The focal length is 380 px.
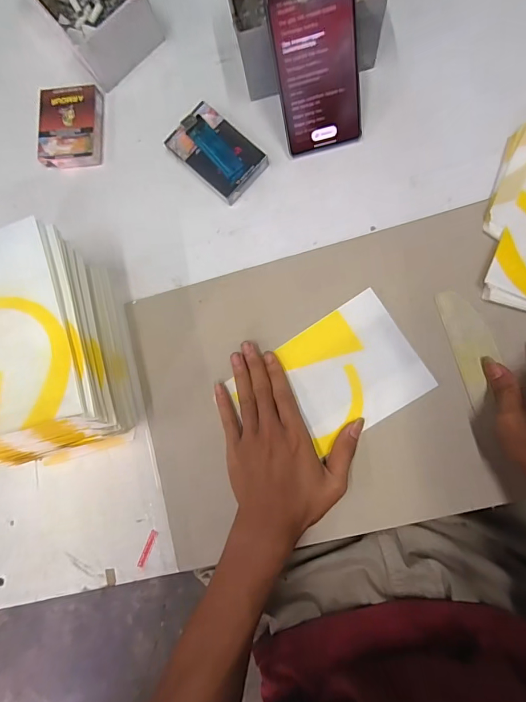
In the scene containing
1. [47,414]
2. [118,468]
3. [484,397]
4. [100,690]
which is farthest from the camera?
[100,690]

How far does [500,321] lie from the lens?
0.37 metres

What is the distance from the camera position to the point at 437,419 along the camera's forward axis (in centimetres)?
37.7

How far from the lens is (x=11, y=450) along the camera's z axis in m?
0.35

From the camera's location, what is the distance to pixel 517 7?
0.41 meters

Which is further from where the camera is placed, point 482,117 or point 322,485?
point 482,117

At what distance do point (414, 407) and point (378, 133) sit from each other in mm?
288

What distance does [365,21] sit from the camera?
354 mm

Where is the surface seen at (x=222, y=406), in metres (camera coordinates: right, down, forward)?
(-0.041, 0.056, 0.392)

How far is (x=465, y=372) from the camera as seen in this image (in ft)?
1.23

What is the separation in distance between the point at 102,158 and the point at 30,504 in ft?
1.32

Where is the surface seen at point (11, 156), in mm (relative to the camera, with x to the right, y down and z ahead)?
(-302, -233, 459)

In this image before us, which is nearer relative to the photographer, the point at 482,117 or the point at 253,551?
the point at 253,551

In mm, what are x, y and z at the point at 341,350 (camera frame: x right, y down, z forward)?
(79, -1, 384)

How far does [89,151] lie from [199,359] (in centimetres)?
26.5

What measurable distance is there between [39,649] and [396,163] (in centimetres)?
156.1

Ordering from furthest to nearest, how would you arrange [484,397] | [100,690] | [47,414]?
[100,690] → [484,397] → [47,414]

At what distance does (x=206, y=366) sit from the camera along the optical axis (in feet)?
1.35

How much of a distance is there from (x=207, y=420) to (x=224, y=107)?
34.9cm

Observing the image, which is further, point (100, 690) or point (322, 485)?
point (100, 690)

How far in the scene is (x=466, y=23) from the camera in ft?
1.35

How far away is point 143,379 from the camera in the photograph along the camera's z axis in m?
0.42

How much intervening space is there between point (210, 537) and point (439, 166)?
450 mm
